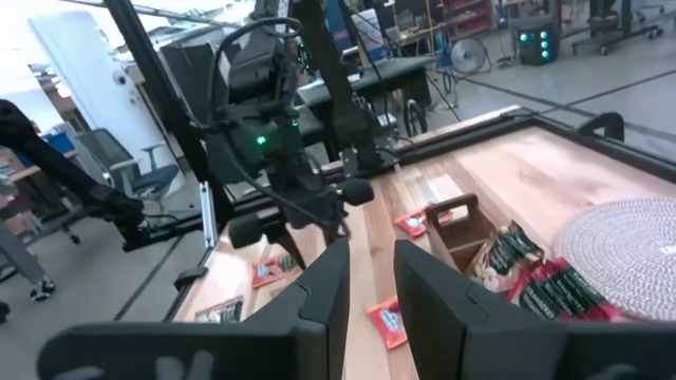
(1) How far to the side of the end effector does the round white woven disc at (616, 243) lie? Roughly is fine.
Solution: 289 mm to the right.
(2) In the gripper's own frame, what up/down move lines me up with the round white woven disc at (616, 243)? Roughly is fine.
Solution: 124 mm down.
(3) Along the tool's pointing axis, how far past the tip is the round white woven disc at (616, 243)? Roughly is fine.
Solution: 228 mm.
